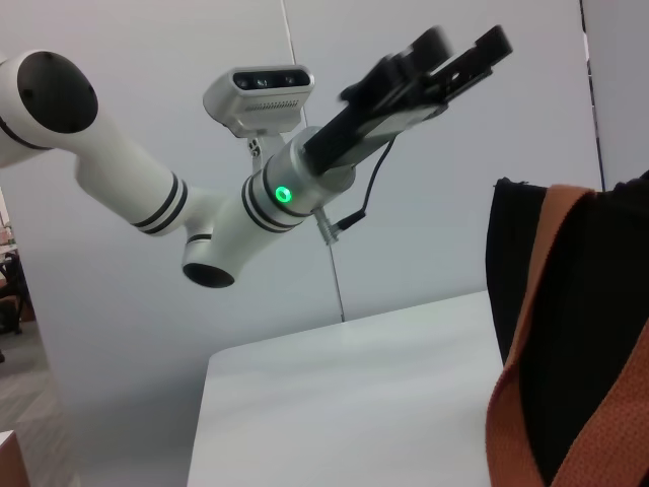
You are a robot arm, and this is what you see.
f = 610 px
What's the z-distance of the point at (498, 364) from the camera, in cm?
~59.9 cm

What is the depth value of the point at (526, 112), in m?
~0.842 m

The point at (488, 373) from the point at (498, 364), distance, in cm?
~2.4 cm

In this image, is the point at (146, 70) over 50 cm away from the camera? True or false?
True

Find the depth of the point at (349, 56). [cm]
~80.0 cm

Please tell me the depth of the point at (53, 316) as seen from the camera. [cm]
~80.4 cm

